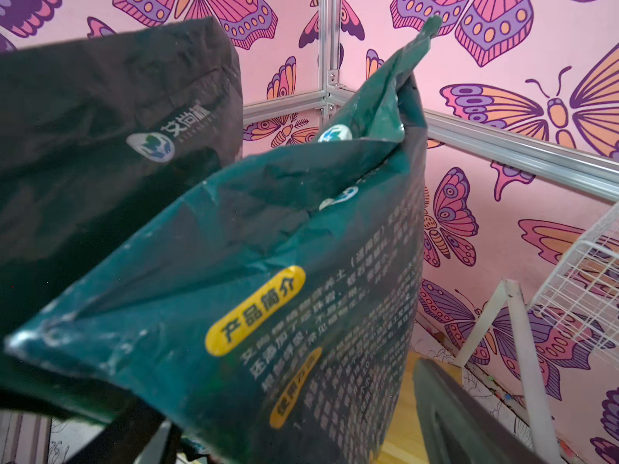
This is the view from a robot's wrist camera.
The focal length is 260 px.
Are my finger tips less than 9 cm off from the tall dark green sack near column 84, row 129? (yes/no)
No.
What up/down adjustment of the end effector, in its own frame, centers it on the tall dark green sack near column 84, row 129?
7.5 cm up.
